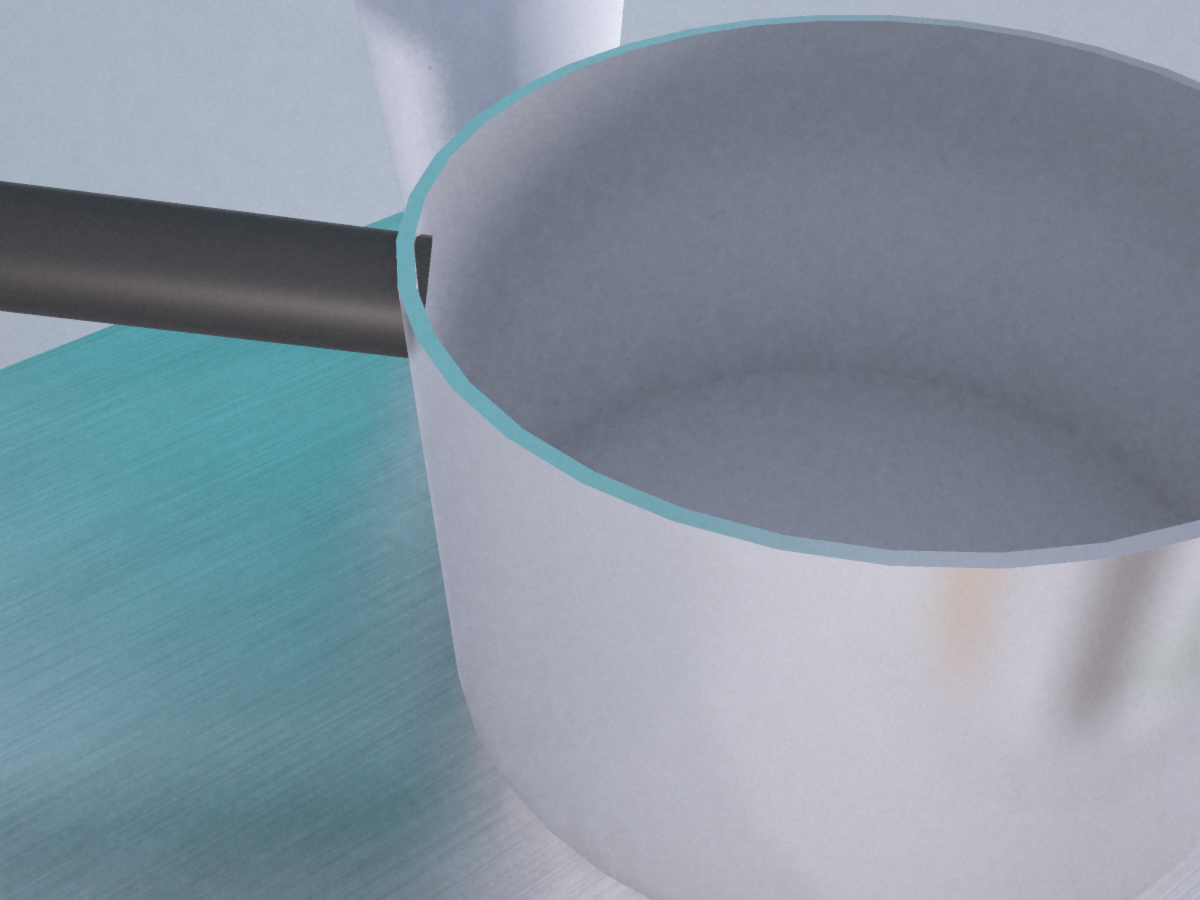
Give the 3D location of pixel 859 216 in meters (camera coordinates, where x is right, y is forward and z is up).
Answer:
(0.060, 0.357, 0.054)

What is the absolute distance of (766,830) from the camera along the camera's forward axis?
24.5cm

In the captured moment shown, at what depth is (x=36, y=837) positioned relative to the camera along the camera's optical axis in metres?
0.286

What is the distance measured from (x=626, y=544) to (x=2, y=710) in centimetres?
15.9

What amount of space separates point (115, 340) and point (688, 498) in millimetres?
164

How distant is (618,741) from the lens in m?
0.248

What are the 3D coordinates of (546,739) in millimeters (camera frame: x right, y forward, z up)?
(-9, 265, -50)

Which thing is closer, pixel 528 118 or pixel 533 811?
pixel 533 811

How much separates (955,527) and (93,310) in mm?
186

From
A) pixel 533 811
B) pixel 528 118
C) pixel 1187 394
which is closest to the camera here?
pixel 533 811

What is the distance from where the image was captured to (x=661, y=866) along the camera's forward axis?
264 millimetres

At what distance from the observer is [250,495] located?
0.358 m

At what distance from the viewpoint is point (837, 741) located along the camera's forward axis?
0.226 m

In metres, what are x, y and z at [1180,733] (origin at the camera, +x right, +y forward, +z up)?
(0.090, 0.238, -0.044)

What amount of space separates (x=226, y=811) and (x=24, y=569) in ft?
0.286

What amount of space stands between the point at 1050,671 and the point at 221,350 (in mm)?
254

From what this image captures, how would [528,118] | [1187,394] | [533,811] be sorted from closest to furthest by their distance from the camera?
[533,811] → [528,118] → [1187,394]

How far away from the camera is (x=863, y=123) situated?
1.123 ft

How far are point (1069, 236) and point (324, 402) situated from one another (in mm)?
181

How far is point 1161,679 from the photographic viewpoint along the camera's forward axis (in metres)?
0.224

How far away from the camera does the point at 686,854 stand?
25.8 cm

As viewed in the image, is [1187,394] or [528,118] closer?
[528,118]
